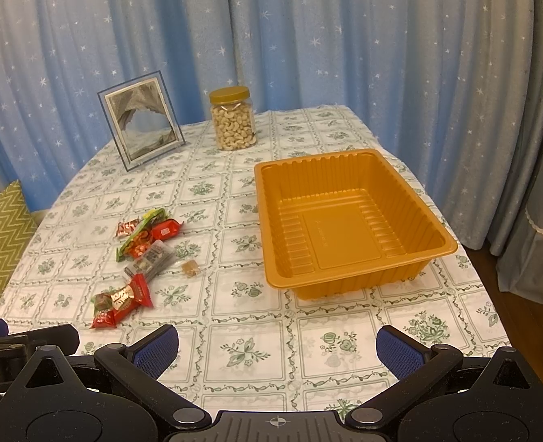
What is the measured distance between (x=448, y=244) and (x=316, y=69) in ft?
2.508

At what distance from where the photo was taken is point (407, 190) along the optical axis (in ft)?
1.254

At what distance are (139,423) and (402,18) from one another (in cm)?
112.1

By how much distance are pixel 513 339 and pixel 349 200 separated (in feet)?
3.640

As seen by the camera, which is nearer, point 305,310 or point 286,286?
point 286,286

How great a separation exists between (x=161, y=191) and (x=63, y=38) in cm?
76.6

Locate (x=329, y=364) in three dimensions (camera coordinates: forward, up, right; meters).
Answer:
(0.273, -0.141, 0.058)

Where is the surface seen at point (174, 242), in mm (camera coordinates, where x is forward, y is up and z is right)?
(459, -32, -153)

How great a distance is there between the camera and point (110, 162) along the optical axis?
0.765 m

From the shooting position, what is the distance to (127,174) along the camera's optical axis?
68.0 cm

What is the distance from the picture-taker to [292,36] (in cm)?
83.0

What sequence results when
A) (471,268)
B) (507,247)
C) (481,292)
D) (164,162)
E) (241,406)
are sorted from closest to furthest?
(241,406) < (481,292) < (471,268) < (164,162) < (507,247)

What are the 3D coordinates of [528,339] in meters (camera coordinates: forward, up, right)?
(0.885, -0.471, 1.118)

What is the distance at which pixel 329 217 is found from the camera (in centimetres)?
45.9

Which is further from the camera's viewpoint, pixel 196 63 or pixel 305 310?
pixel 196 63

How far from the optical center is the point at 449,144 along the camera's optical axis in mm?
1079

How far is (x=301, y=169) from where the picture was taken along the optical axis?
1.617 ft

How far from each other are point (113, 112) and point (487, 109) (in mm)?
1294

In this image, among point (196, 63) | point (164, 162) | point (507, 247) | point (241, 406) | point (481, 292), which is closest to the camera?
point (241, 406)

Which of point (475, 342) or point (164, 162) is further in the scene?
point (164, 162)

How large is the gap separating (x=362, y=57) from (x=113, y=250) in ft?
3.045

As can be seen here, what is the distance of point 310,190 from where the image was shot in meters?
0.506

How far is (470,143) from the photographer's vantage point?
1.071 metres
